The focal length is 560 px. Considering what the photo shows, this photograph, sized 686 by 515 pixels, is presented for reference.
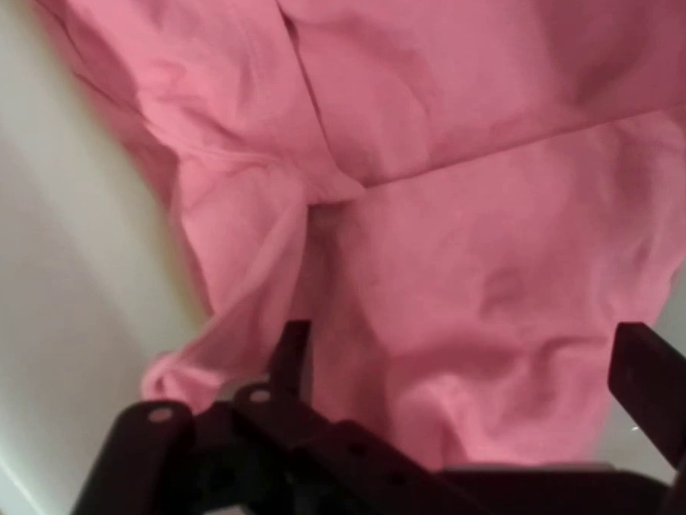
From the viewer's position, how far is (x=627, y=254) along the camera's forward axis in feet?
0.579

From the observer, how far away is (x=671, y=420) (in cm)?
12.7

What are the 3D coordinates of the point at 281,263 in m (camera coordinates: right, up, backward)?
(-0.018, -0.002, -0.168)

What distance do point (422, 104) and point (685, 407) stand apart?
0.113 metres

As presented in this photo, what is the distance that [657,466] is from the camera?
20.6 centimetres

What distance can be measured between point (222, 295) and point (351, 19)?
9.4cm

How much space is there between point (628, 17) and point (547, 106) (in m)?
0.033

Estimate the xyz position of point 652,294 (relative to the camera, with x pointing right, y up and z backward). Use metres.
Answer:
(0.101, -0.012, -0.179)

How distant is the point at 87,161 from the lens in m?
0.178

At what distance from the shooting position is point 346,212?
0.188 metres

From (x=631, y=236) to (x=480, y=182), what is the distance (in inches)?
1.98

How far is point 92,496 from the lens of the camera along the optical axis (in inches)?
3.42

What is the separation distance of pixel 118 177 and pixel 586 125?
0.500 ft

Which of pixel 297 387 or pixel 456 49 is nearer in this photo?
pixel 297 387

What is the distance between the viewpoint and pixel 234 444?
0.110 metres

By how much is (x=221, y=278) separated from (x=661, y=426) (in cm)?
12.8

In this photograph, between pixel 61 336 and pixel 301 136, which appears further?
pixel 301 136

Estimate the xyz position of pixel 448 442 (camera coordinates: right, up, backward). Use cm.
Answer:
(3.5, -6.1, -18.3)

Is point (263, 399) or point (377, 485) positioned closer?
point (377, 485)

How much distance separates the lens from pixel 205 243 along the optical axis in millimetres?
176

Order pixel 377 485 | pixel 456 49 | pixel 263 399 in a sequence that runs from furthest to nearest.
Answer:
pixel 456 49
pixel 263 399
pixel 377 485

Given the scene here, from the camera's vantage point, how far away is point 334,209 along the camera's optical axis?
18.9cm

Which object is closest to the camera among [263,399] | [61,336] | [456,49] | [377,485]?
[377,485]
